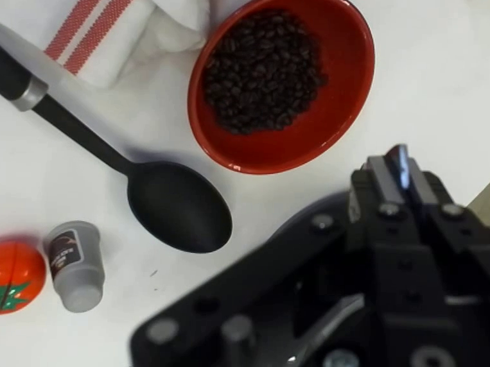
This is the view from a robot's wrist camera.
1. How long is the gray shaker at (78, 274), measured along its longest visible side? (Unit: inches) Reply in plain English.
It's about 3.1 in long.
2. which one is more distant the white table at (438, 97) or the red bowl at (345, 63)
Reply in plain English.
It's the white table.
3. how far away is the black spoon at (86, 138) from the camera in this shot
(Unit: inches) Reply in plain English.
About 14.1 in from the camera.
